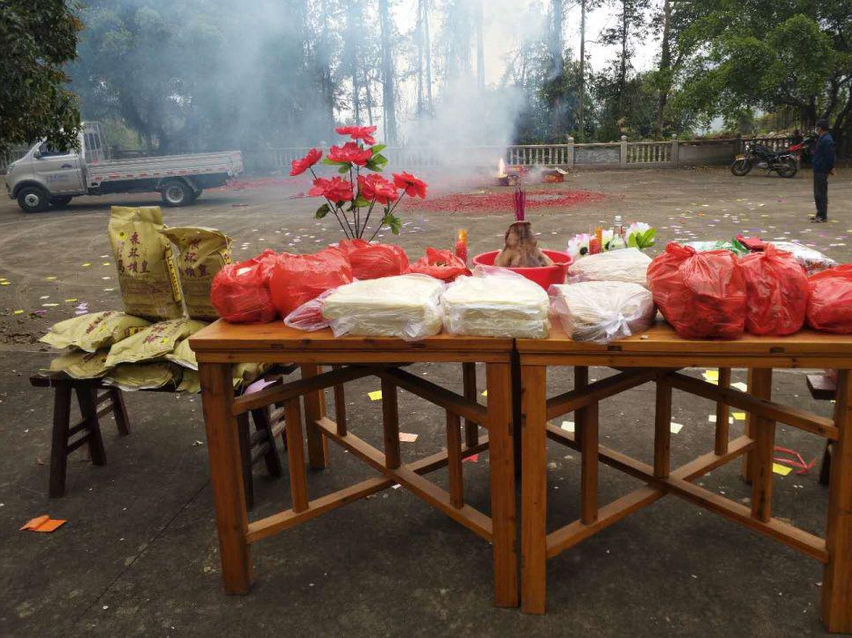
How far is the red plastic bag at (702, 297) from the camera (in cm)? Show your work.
Opposite edges: (648, 287), (745, 287)
Actual size ≈ 29.8 cm
Apparent size = 745 − 648 = 97 px
Focal length ≈ 650 px
Depth = focal length × actual size / apparent size = 650 × 29.8 / 97 = 199.7 cm
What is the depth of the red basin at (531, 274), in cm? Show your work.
Opposite edges: (480, 253), (564, 282)
Actual size ≈ 35.7 cm
Apparent size = √((564 − 480)² + (282 − 253)²) = 89 px
Depth = focal length × actual size / apparent size = 650 × 35.7 / 89 = 260.7 cm
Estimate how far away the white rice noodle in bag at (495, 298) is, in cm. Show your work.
Opposite edges: (440, 299), (549, 305)
Actual size ≈ 35.0 cm
Apparent size = √((549 − 440)² + (305 − 299)²) = 109 px
Depth = focal length × actual size / apparent size = 650 × 35.0 / 109 = 208.7 cm
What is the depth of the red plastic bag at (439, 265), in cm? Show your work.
Opposite edges: (417, 259), (470, 274)
Actual size ≈ 24.1 cm
Apparent size = √((470 − 417)² + (274 − 259)²) = 55 px
Depth = focal length × actual size / apparent size = 650 × 24.1 / 55 = 284.8 cm
